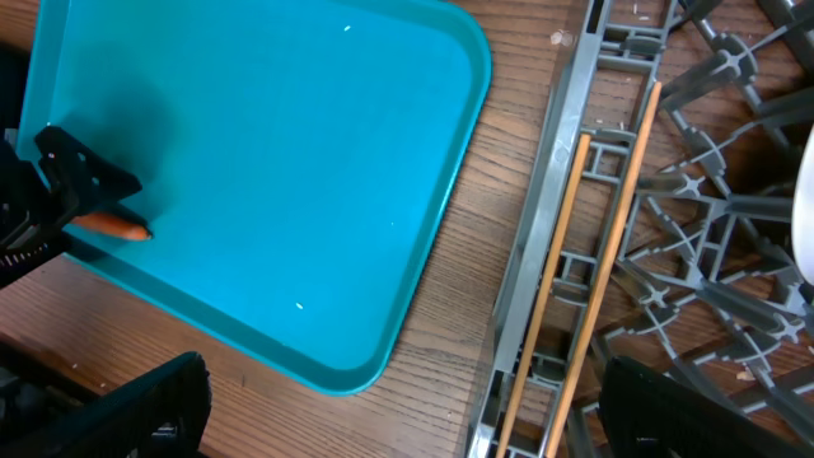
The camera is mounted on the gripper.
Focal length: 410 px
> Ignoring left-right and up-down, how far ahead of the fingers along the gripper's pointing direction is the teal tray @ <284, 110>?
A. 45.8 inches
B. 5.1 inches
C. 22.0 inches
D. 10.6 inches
D
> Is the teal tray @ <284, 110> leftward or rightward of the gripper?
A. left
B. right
A
